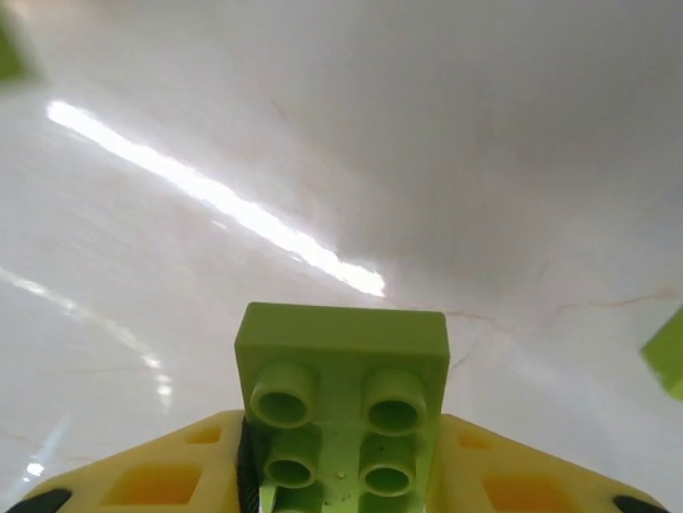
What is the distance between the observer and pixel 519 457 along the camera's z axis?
0.241 ft

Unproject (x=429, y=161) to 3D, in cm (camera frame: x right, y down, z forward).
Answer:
(2.3, -2.5, 13.1)

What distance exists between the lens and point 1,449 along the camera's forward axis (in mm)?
214

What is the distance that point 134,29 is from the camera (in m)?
0.122

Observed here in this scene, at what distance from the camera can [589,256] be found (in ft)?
0.458

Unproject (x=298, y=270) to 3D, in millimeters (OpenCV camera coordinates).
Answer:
(-13, 4, 152)

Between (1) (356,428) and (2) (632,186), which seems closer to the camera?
(1) (356,428)

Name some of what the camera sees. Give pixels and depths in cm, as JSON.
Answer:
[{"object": "oblong green brick", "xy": [342, 349], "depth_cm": 7.4}]

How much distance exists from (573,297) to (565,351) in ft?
0.068

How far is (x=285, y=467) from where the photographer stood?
85 mm

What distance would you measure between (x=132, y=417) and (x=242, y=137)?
0.417ft

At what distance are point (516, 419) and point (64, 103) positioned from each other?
0.572 feet

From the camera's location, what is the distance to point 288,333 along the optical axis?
7.7cm

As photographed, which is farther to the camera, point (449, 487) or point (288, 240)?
point (288, 240)

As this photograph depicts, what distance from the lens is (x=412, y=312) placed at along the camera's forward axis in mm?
81

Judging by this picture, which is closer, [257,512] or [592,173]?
[257,512]

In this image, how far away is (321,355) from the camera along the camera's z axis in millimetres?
75
